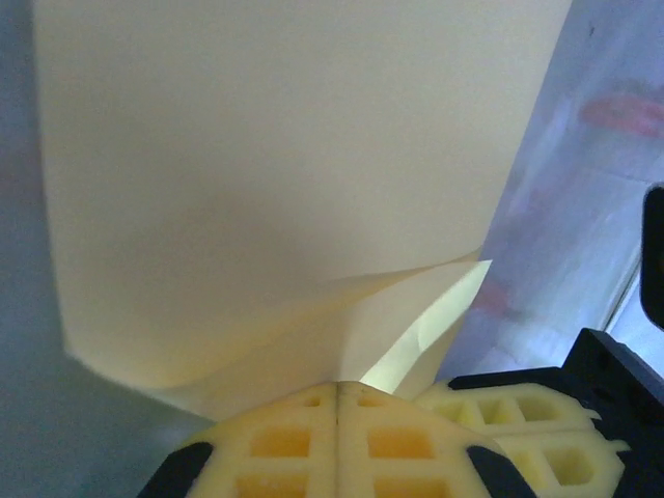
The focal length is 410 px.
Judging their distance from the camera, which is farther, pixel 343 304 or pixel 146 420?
pixel 343 304

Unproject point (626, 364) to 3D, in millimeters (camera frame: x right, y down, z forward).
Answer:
(94, 37, 129)

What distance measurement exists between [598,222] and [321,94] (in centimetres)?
19.8

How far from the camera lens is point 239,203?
5.9 centimetres

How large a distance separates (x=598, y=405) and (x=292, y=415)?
94mm

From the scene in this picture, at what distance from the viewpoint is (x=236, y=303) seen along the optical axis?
2.56 inches

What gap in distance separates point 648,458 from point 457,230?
71mm

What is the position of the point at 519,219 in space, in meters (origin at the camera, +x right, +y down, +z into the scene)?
(0.061, -0.010, 0.132)

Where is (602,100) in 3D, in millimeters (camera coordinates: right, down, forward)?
(96, -53, 143)

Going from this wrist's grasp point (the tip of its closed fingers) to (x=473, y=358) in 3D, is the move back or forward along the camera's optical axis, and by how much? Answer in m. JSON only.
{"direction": "forward", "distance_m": 0.058}

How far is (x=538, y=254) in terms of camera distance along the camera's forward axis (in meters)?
0.16

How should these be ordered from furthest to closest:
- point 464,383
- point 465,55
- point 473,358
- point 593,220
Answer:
point 593,220 → point 473,358 → point 464,383 → point 465,55

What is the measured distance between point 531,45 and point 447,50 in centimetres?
3.4

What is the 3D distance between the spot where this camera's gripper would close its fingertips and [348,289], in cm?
2.4

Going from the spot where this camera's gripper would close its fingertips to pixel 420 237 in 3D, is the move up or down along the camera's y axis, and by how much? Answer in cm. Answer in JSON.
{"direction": "up", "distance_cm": 3.3}

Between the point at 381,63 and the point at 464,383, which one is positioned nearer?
the point at 381,63

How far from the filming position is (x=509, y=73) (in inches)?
3.73

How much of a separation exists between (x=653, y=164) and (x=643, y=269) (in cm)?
17.0

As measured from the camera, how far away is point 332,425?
7.0cm

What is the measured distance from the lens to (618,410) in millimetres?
115

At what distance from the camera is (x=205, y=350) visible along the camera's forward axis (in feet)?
0.21

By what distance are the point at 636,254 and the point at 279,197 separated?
37.9 cm

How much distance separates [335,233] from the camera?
0.07 m

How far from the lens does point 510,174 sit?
0.12 metres

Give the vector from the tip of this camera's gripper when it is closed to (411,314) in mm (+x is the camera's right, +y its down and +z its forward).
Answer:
(20, -13, 11)

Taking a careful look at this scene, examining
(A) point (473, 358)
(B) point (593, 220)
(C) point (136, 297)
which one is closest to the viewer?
(C) point (136, 297)

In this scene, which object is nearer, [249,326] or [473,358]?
[249,326]
